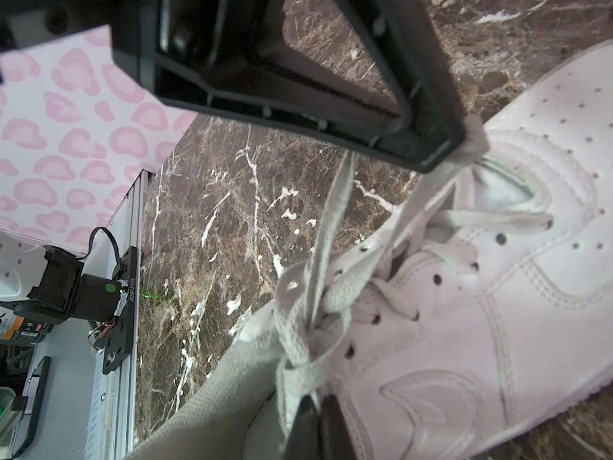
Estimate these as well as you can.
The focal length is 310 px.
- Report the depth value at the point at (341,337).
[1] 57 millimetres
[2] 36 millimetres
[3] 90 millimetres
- 3
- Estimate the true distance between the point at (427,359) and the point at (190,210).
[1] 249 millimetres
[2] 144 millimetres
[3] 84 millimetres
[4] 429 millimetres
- 4
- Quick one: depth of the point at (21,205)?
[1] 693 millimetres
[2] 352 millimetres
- 1
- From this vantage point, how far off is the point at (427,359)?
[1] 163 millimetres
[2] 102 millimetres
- 2
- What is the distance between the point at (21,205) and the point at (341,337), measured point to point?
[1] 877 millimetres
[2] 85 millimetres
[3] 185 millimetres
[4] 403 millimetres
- 1
